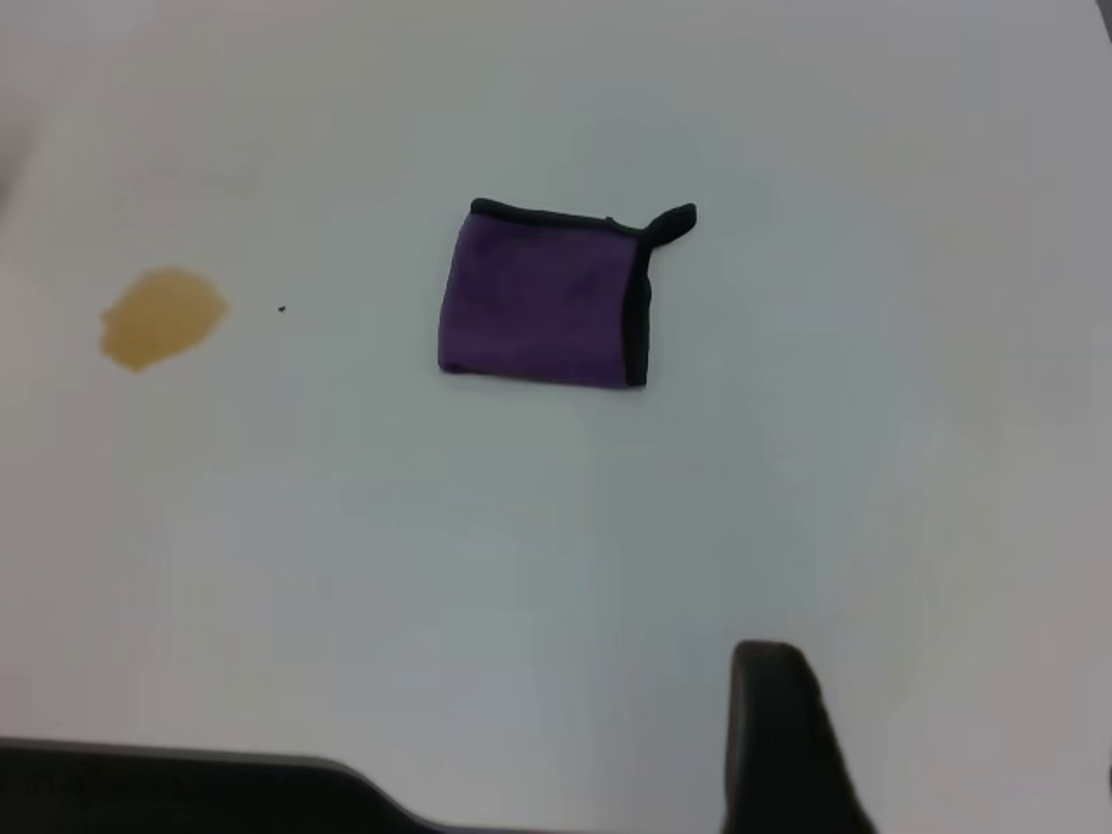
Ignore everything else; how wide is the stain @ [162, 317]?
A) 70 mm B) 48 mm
A) 70 mm
